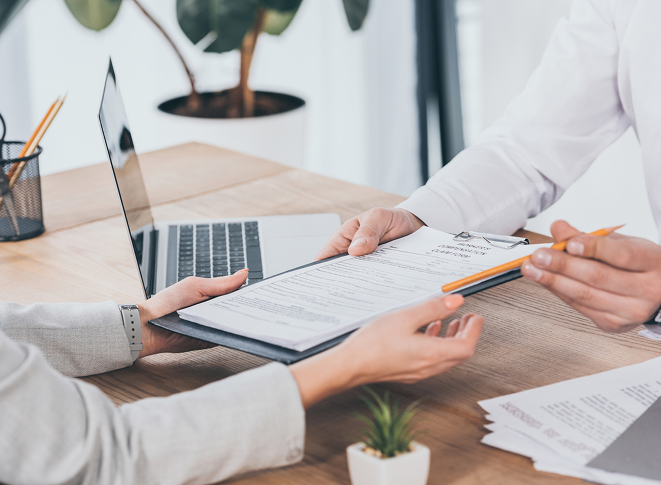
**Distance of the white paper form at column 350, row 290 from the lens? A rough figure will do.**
Approximately 92 cm.

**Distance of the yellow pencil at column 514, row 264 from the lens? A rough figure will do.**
Approximately 88 cm.

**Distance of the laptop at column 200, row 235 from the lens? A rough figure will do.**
Approximately 122 cm.

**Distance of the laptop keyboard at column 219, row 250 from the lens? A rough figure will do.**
Approximately 118 cm.

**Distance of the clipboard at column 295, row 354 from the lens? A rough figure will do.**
Approximately 84 cm.

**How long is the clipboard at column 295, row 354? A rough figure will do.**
Approximately 31 cm.

